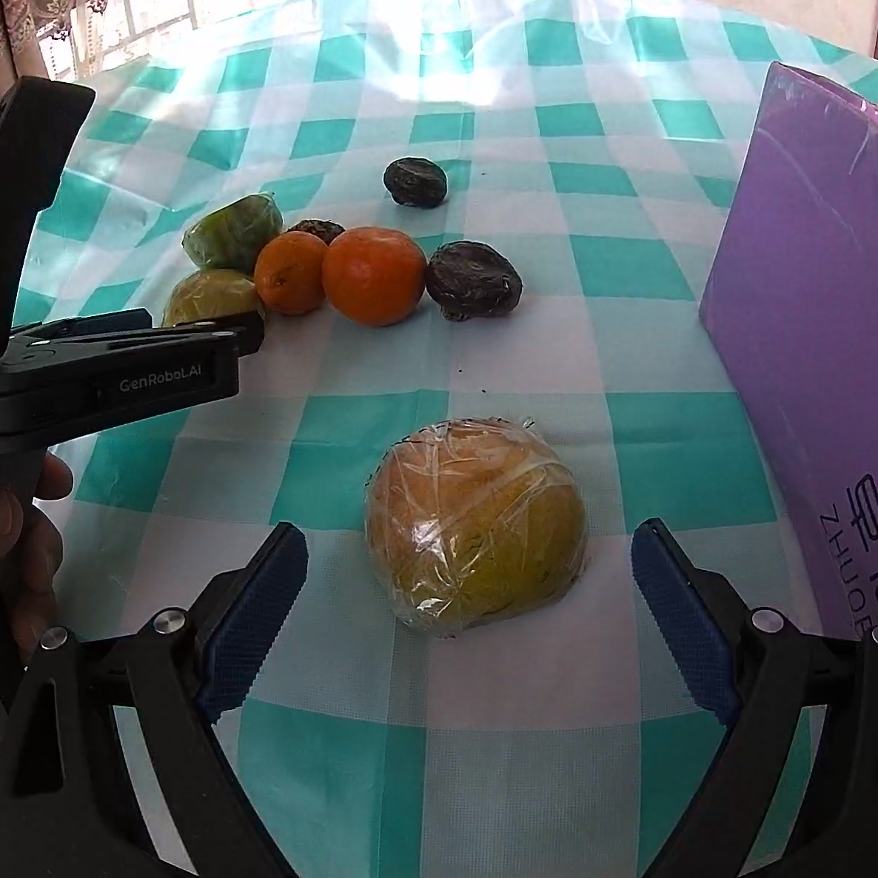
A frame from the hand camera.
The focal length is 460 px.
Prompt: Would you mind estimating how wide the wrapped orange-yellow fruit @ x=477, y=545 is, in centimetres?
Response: Best guess: 5.7 cm.

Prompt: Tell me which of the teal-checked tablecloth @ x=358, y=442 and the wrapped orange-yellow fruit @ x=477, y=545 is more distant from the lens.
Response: The teal-checked tablecloth is farther.

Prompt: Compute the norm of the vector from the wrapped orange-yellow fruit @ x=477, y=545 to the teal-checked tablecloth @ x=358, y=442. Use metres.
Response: It's about 0.071 m.

